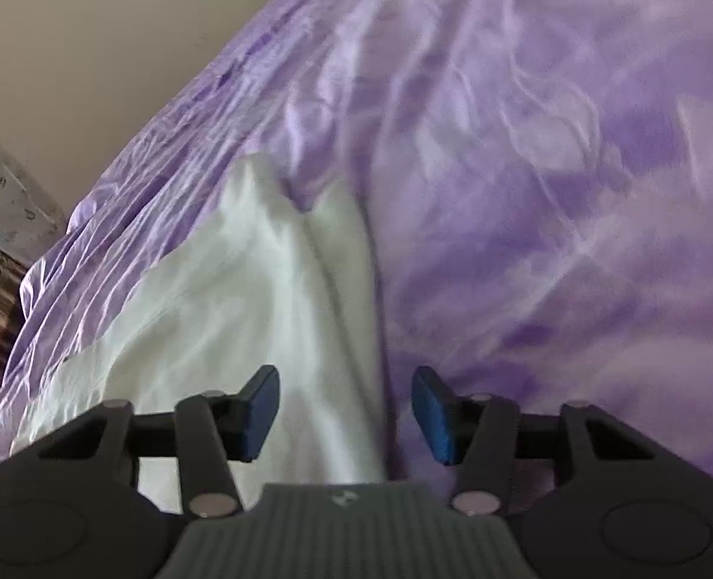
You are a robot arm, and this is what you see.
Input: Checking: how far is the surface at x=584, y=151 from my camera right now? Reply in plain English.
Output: Approximately 14.1 centimetres.
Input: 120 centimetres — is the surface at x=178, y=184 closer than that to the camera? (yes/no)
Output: Yes
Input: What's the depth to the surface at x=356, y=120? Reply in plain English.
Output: Around 25.7 centimetres.
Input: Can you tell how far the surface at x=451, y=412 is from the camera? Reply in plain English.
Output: Around 9.3 centimetres.
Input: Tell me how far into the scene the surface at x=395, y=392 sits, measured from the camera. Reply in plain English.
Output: Looks like 15.7 centimetres.
